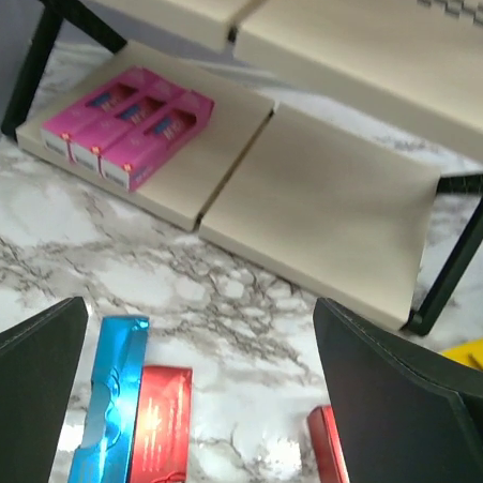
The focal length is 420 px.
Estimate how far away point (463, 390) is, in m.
0.067
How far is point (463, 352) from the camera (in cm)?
39.7
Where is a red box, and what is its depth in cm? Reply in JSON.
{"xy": [162, 425], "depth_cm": 31.2}
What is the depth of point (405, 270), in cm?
44.3
